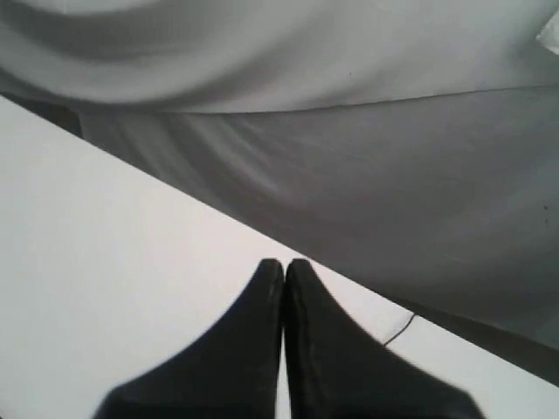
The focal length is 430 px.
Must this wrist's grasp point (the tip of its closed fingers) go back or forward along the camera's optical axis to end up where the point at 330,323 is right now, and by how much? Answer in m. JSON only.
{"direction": "back", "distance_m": 0.039}

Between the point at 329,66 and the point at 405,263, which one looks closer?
the point at 329,66

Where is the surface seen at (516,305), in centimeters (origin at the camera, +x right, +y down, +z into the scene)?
(61.3, 29.4, 112.2)

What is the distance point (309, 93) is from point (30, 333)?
781mm

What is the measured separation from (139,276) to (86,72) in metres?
1.07

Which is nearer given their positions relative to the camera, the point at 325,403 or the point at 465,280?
the point at 325,403

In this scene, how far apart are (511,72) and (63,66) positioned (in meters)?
1.35

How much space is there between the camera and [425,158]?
1.03 m

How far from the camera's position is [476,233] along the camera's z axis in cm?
107.1

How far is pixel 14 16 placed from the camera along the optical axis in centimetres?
138.4

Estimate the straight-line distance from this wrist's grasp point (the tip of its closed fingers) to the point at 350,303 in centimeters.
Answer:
51.1

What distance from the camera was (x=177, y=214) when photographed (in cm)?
71.2

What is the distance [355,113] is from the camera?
1.05 meters

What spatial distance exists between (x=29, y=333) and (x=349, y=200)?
84.9 centimetres

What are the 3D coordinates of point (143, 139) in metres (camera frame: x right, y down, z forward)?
(-0.481, -0.185, 1.533)

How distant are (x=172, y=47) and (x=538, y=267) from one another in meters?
1.09

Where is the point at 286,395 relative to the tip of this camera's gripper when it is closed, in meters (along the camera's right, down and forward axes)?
(0.008, 0.205, 0.385)

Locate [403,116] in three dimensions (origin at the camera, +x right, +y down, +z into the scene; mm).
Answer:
(288, -173, 995)

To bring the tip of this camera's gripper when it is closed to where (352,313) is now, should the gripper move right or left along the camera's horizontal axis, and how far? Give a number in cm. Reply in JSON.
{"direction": "right", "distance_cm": 9.9}

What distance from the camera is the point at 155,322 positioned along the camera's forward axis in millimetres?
560

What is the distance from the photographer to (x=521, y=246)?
3.398 ft

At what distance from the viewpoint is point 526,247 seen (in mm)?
1030

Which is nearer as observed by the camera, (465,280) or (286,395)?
(286,395)

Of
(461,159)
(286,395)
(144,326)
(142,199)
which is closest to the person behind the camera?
(286,395)

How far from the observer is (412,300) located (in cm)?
128.0

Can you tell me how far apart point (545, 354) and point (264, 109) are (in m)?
0.99

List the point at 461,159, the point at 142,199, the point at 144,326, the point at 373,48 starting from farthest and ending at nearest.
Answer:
the point at 461,159 → the point at 373,48 → the point at 142,199 → the point at 144,326
